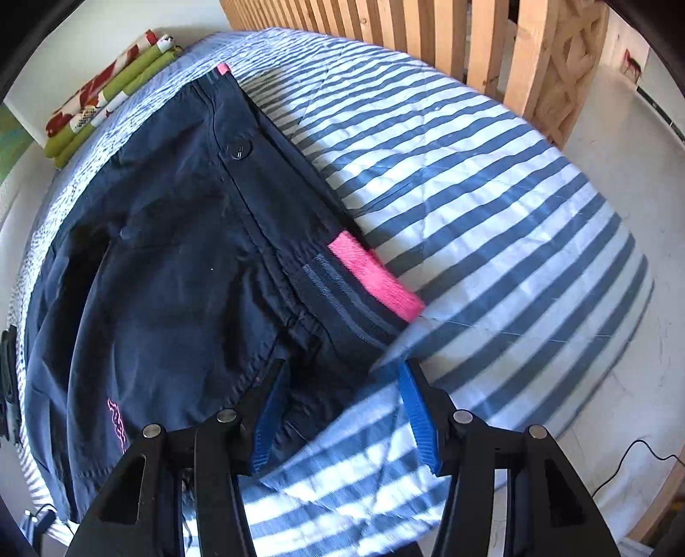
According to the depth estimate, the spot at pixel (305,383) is 0.117 metres from the camera.
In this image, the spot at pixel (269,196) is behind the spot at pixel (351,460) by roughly 0.046 metres.
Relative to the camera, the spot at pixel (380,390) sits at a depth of 0.113 metres.
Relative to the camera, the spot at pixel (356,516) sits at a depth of 0.094 metres.
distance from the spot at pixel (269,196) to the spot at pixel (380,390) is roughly 0.126 metres
